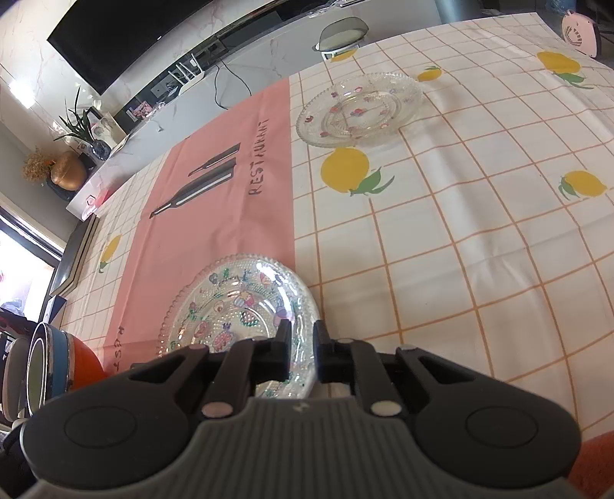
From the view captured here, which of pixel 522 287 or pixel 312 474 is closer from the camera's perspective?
pixel 312 474

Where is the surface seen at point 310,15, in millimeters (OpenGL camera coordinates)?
(44, 1342, -1174)

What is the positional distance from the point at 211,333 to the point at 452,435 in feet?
0.640

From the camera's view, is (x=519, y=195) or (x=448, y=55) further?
(x=448, y=55)

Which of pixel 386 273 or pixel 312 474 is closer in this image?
pixel 312 474

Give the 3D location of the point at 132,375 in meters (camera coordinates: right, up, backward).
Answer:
(-0.046, -0.032, -0.063)

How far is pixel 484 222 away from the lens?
0.566 feet

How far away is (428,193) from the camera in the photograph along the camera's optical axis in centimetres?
20.6

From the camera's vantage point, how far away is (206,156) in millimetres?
426

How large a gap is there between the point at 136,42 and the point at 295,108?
1655 mm

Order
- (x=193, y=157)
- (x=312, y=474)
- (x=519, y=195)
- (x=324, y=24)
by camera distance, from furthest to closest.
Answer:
(x=324, y=24)
(x=193, y=157)
(x=519, y=195)
(x=312, y=474)

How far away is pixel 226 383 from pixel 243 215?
0.807 ft

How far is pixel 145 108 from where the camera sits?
162.3cm

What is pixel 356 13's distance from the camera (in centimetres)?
107.7

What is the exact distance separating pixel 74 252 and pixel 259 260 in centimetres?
60.0

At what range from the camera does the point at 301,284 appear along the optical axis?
0.607 feet

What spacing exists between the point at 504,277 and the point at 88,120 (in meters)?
2.422

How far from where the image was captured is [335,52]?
3.546 feet

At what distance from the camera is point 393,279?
0.613 feet

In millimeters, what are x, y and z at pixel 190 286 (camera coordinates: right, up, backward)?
(-100, -25, -244)

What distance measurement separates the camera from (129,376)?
0.206 ft

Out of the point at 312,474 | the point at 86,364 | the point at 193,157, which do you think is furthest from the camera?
the point at 193,157

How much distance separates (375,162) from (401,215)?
68 mm
